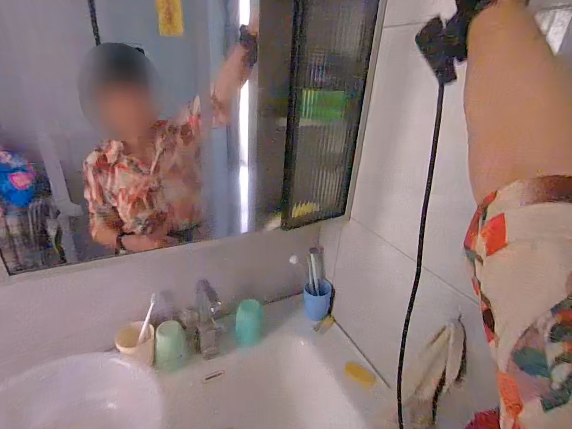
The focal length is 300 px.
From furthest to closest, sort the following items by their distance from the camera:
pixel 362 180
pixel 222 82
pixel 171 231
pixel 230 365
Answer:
pixel 171 231, pixel 222 82, pixel 230 365, pixel 362 180

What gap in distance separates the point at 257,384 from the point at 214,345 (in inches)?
5.56

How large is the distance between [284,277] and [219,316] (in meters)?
0.188

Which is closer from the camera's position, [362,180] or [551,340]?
[551,340]

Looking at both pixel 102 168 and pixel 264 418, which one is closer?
pixel 264 418

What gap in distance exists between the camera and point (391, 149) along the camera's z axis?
55.8 cm

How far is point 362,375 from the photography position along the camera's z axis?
662 millimetres

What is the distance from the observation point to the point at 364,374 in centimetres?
66.1

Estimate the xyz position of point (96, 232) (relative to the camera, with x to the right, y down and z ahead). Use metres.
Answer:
(-0.566, 0.055, 0.902)

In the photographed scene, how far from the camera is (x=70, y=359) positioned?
0.601 m

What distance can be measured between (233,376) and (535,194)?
2.322 feet

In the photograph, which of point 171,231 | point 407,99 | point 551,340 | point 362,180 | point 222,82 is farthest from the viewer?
point 171,231

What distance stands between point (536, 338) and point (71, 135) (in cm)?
107.7

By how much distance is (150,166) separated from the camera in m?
0.864

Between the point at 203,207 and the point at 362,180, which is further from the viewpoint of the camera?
the point at 203,207

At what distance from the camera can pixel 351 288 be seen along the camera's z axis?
73.9 centimetres

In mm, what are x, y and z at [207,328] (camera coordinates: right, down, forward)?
(-184, 266, 705)

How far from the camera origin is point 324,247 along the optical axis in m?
0.815

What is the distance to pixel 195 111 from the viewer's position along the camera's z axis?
0.877 meters

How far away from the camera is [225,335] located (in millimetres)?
719

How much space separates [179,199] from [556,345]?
2.986 ft

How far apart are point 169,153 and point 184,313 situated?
46.3cm

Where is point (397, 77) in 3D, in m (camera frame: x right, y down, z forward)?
(0.187, -0.228, 0.505)
